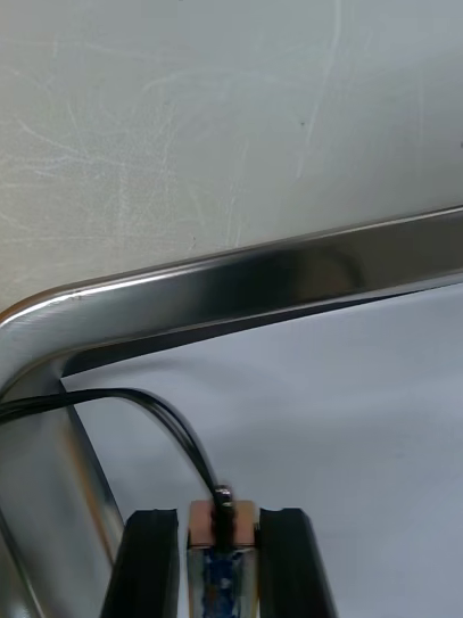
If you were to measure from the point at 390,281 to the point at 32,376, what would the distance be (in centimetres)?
7.3

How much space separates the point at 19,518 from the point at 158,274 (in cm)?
6.5

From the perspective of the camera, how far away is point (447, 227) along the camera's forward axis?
3.09 inches

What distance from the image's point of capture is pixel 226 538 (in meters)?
0.096

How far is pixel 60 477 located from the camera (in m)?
0.110

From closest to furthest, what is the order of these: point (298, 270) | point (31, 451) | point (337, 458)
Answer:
point (298, 270), point (31, 451), point (337, 458)

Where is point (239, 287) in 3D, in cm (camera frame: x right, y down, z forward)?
(0.1, -0.4, 8.0)

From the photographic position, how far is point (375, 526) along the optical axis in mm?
129

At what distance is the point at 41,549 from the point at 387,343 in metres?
0.097

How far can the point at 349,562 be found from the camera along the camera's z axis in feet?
0.432

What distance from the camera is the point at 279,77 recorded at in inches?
3.98

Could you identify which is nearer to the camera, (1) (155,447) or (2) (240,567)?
(2) (240,567)

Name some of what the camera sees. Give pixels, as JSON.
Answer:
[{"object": "black wire", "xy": [132, 394]}]

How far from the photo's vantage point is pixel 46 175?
4.14 inches

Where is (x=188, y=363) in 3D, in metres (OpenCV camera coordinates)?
(-0.011, 0.014, 0.114)

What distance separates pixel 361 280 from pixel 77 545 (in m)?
0.097

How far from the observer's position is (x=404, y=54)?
3.95 inches

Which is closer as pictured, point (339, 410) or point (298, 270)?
point (298, 270)
